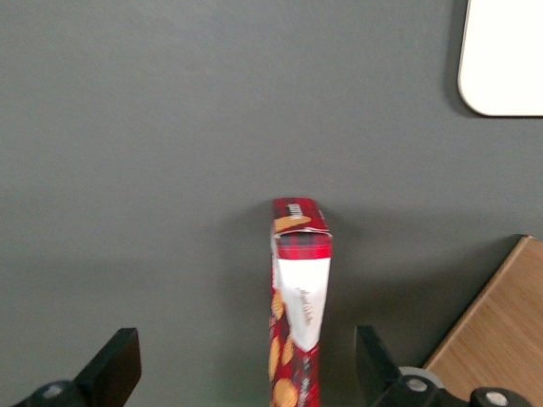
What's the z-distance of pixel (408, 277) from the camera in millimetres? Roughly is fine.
Somewhere near 388 millimeters.

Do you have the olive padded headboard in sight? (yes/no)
no

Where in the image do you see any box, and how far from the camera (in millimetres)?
(300, 292), 270 millimeters

